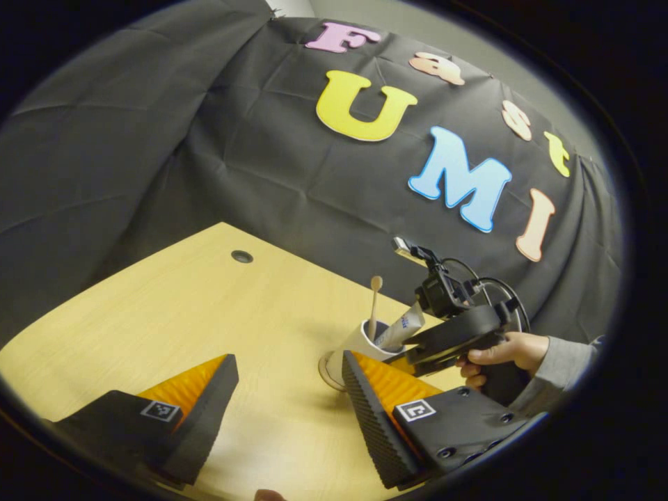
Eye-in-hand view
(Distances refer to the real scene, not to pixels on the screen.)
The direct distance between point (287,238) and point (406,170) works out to 55 cm.
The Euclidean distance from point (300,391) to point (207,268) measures 35 cm.
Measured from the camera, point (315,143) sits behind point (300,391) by 50 cm.
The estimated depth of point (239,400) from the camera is 20 cm.
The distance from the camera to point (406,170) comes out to 77 cm.
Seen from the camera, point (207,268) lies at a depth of 43 cm.
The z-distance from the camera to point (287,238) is 86 cm.
